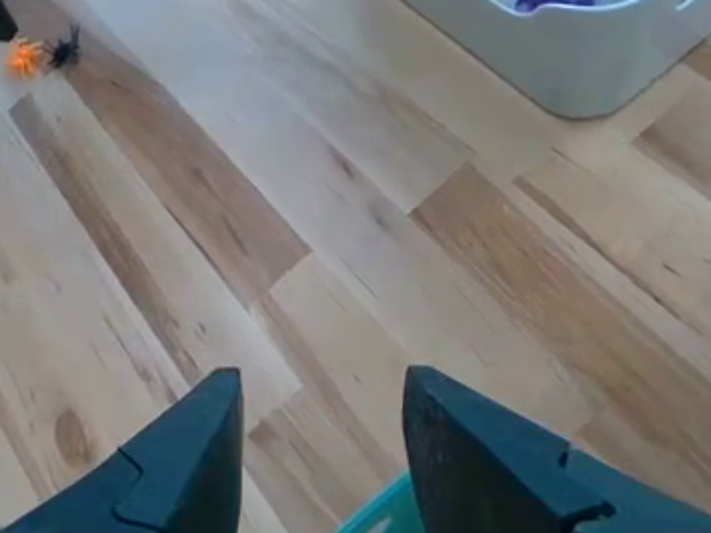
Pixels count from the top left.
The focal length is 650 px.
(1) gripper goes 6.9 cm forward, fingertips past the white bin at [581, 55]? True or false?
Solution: False
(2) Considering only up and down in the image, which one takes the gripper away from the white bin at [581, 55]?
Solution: Down
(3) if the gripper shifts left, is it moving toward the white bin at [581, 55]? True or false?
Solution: False
